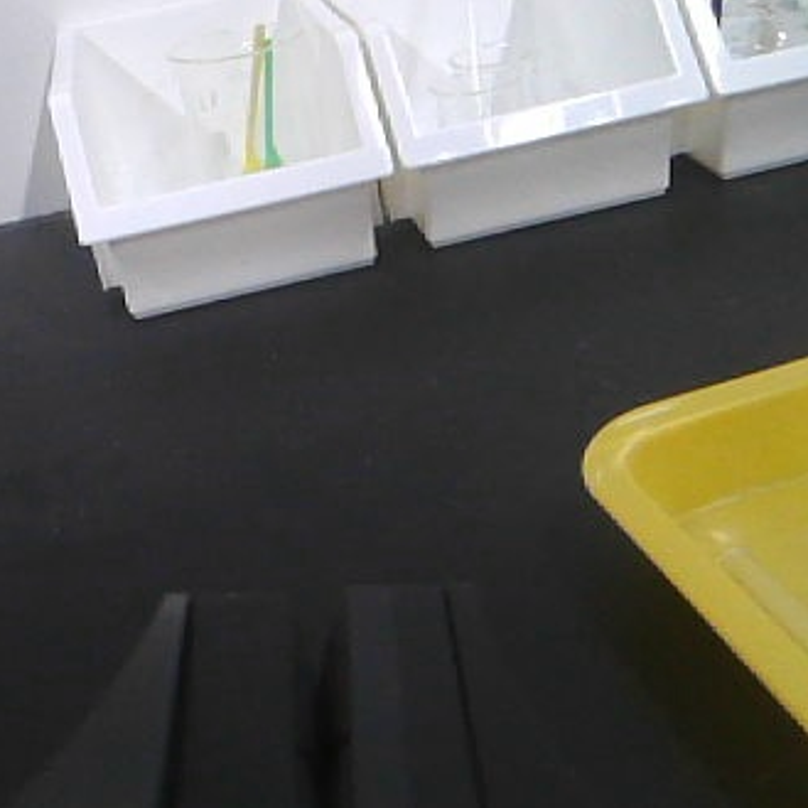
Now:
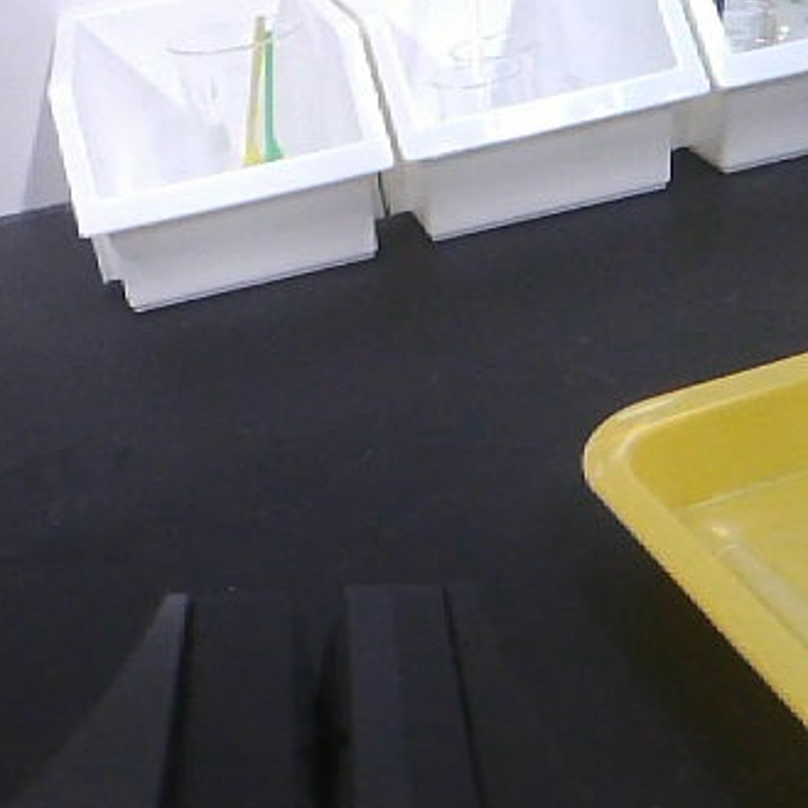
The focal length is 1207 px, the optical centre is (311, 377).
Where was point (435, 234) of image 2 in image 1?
[435, 241]
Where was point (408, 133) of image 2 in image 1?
[408, 140]
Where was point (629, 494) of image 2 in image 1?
[629, 499]
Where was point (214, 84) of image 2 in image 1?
[214, 92]
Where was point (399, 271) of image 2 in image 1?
[398, 277]
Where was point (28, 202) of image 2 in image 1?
[27, 210]
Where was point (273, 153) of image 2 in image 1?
[273, 160]
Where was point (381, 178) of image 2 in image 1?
[381, 184]
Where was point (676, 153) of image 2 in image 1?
[675, 159]
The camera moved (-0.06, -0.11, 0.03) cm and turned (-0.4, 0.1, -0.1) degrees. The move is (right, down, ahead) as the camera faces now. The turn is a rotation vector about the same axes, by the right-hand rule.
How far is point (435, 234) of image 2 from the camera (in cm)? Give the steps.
Match in image 1: (435, 241)
Lens distortion: small
Corrected for the turn = (435, 241) rotated by (0.4, -0.1, 0.1) degrees = (433, 233)
Disparity in x = 433 − 435 = -2 px, too small to triangulate
Estimated depth ≈ 63.2 cm
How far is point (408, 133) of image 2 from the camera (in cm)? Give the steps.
Match in image 1: (408, 140)
Lens distortion: small
Corrected for the turn = (408, 140) rotated by (0.4, -0.1, 0.1) degrees = (406, 131)
Disparity in x = 406 − 408 = -2 px, too small to triangulate
Estimated depth ≈ 58.7 cm
